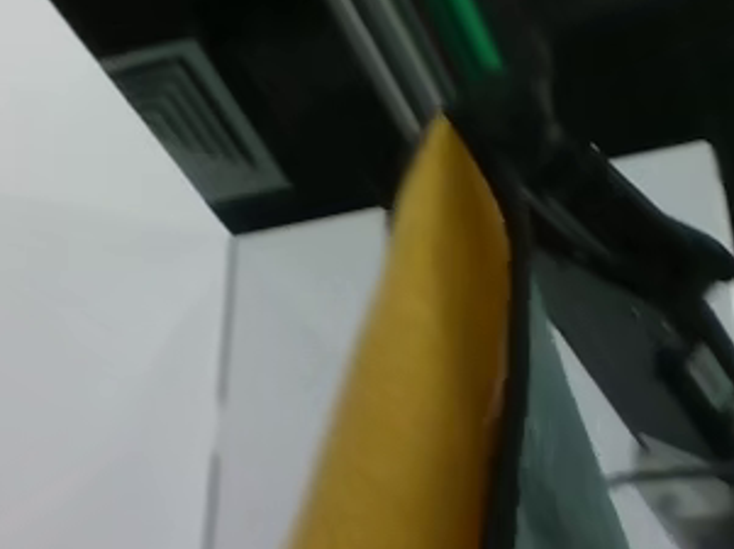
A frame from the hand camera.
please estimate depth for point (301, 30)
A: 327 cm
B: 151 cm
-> A
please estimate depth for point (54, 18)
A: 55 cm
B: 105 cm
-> B
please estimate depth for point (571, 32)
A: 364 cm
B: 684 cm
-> A
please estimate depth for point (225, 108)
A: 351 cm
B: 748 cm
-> A
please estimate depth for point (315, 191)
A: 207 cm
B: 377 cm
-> B
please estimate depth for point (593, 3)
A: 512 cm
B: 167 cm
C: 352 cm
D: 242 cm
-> C
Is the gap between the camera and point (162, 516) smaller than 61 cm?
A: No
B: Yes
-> A
